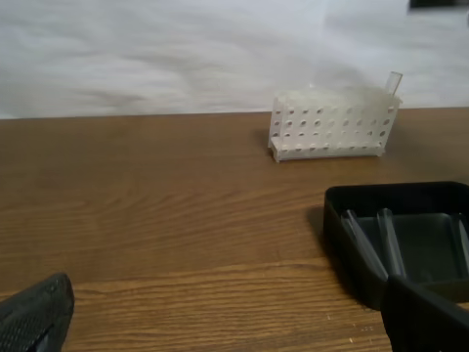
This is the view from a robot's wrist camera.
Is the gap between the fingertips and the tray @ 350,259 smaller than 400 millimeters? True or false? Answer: true
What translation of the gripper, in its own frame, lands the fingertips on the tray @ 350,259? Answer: 112 millimeters right; 124 millimeters down; 161 millimeters forward
